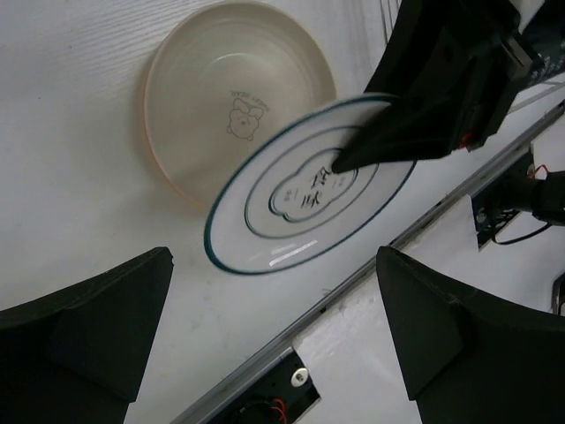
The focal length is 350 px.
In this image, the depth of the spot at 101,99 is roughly 11.8 in.
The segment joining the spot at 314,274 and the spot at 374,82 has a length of 11.9 in.
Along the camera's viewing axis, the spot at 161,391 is 15.4 in out.
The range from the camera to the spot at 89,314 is 3.6 in.
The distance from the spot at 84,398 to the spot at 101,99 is 11.0 in.
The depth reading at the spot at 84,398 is 3.5 in.
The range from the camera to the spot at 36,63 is 10.7 in.
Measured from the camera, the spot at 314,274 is 18.5 in away.
